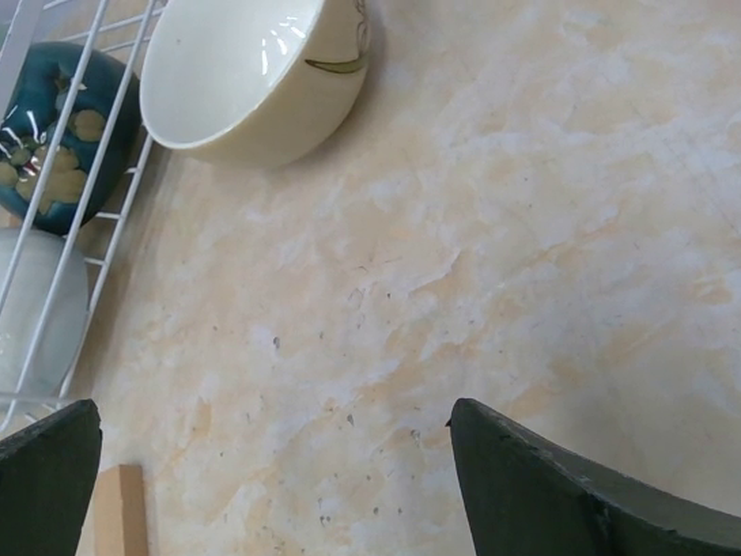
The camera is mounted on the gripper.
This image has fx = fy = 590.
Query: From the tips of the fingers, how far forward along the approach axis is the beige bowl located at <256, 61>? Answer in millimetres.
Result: Estimated 225 mm.
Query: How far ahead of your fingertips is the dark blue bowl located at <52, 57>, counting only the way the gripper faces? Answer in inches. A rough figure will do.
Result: Around 10 in to go.
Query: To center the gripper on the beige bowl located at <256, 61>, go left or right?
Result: Left, I think.
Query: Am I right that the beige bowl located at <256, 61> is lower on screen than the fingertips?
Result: No.
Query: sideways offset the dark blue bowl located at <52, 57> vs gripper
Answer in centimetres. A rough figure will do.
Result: 13 cm left or so.
